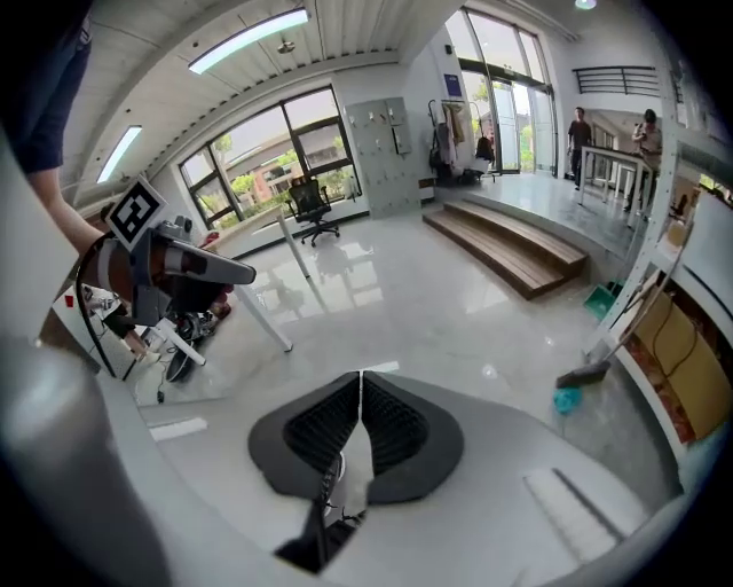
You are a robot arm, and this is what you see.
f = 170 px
The estimated depth of the glossy grey floor at (x=434, y=308) from the camera is 0.98 m.
The spot at pixel (x=379, y=158) sits 2.13 m from the camera.
The range from the camera to the slanted white desk leg at (x=261, y=317) is 0.78 m.
The camera sees the spot at pixel (x=273, y=389) at a depth of 0.78 m.
Measured from the camera, the spot at pixel (x=511, y=182) is 2.11 m away.
